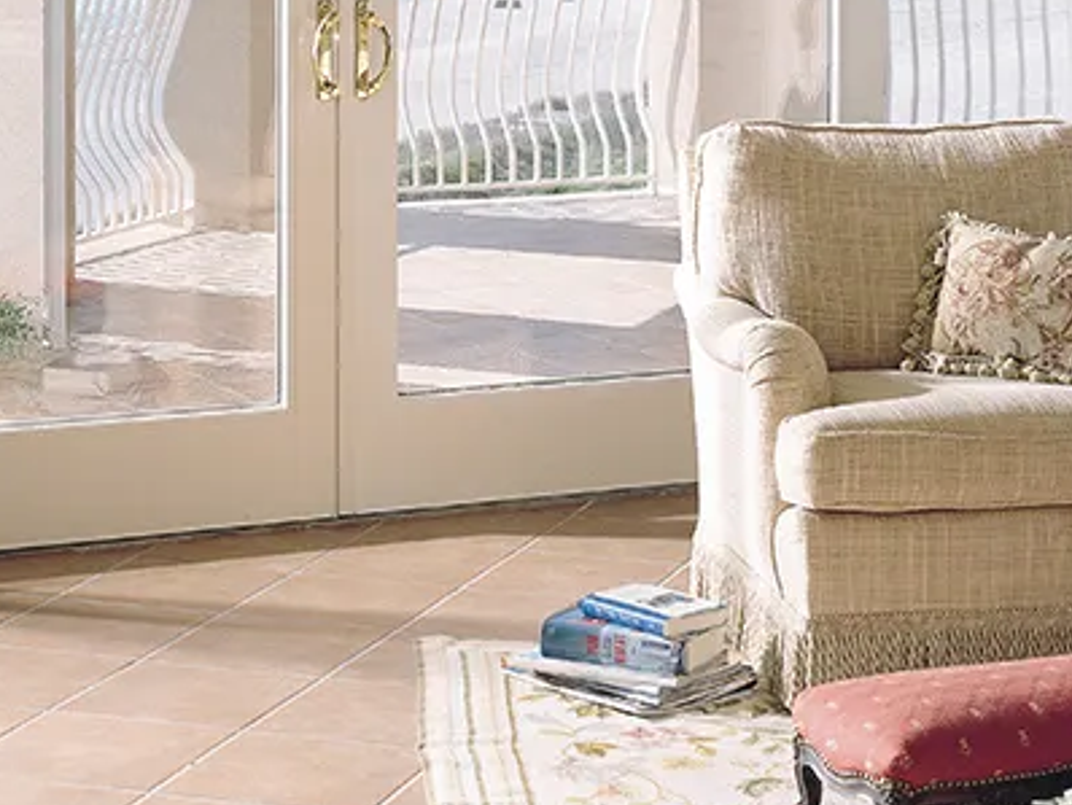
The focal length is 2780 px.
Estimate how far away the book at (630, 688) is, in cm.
427.7
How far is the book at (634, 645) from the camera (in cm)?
431.6
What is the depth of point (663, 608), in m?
4.33
